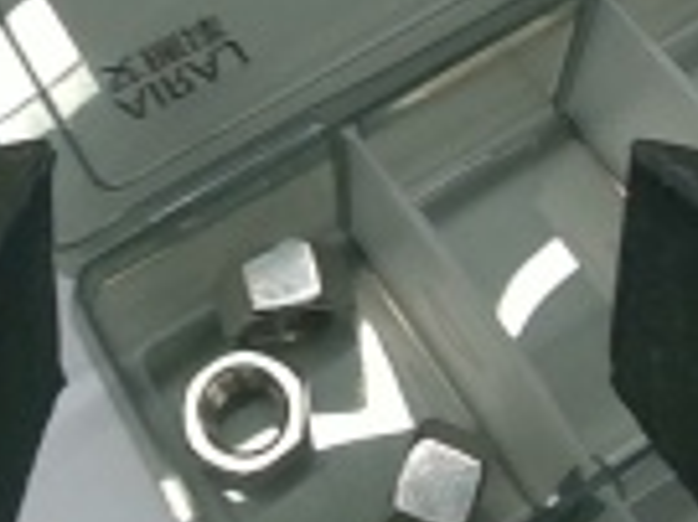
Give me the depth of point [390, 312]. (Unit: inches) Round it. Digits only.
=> 8
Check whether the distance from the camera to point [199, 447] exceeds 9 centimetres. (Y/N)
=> Y
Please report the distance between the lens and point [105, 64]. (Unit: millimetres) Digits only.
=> 218
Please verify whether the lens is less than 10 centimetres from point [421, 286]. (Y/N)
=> N
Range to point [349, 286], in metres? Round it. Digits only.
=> 0.20
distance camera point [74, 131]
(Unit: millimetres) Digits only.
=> 208
